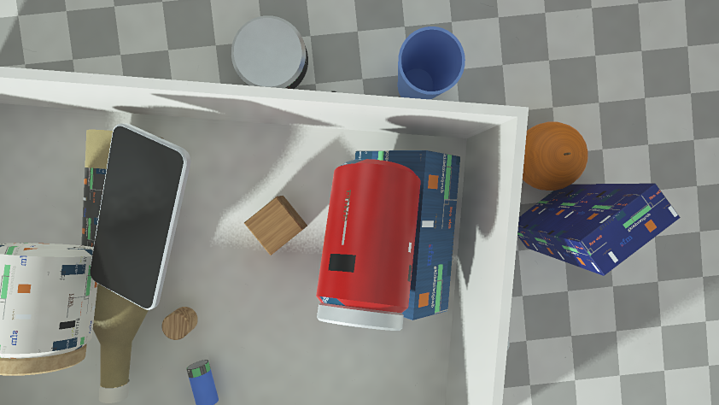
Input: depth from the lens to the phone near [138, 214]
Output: 383 mm.
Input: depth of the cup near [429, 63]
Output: 505 mm.
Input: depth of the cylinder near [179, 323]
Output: 509 mm.
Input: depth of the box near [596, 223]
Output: 379 mm.
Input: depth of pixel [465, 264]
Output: 497 mm.
